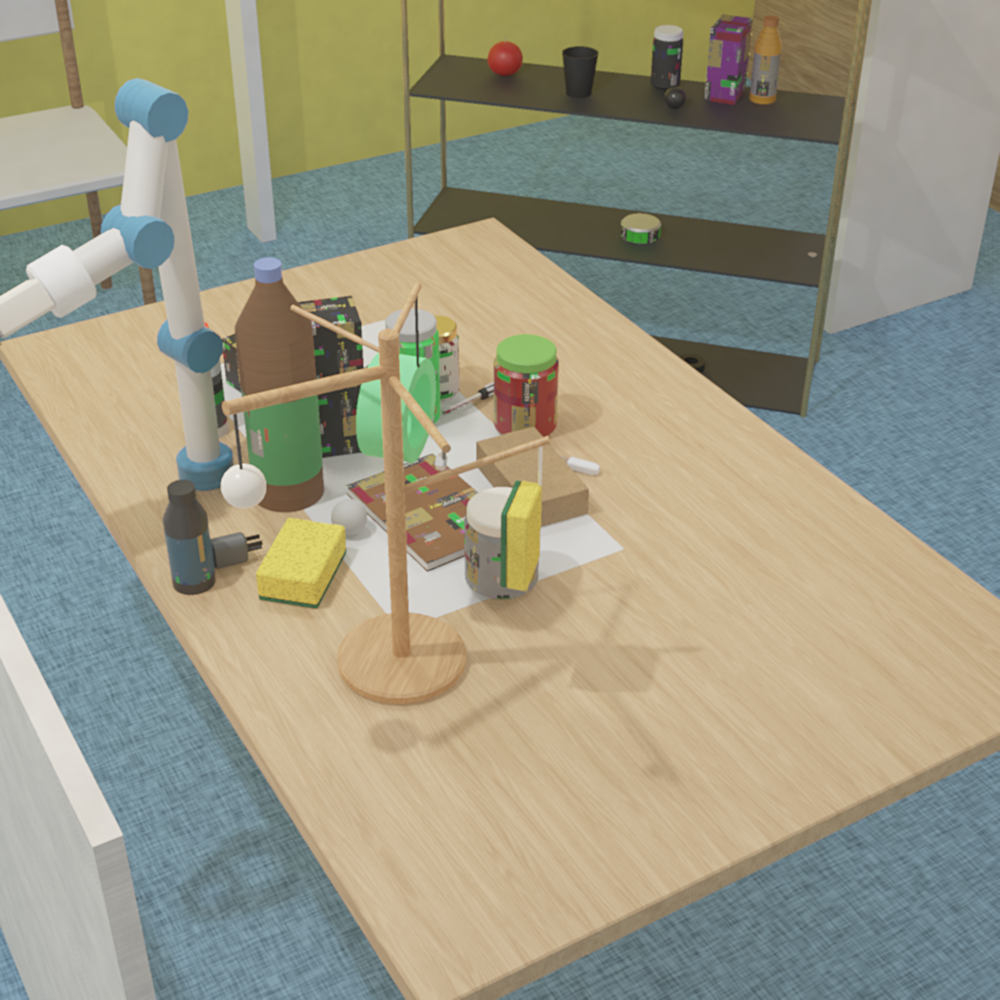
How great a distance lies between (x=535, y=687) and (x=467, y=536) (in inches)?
7.58

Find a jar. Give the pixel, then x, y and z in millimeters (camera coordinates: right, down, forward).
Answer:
[525,384], at (32, -145, 1928)

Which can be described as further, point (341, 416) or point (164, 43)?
point (164, 43)

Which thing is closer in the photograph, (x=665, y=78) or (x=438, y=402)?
(x=438, y=402)

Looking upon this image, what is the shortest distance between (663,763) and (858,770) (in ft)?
0.63

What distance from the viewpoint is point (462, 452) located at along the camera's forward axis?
1964mm

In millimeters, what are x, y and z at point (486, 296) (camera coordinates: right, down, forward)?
(-20, -304, 2302)

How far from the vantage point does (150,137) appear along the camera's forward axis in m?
1.61

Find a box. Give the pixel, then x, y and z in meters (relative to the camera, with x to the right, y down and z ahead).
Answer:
[556,475], at (0.068, -0.030, 1.857)

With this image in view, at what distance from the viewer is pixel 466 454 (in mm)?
1961

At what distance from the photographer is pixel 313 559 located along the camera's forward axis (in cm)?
172.0

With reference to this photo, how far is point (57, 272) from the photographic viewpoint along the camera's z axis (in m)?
1.57

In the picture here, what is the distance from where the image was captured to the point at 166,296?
1.75 meters

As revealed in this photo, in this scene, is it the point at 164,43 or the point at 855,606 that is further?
the point at 164,43

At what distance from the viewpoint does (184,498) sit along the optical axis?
1665 millimetres

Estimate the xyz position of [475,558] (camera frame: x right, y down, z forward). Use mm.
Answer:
(-27, 65, 1699)

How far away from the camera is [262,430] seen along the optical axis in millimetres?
1792

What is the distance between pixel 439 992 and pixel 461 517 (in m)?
0.66

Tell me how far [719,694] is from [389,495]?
408 mm
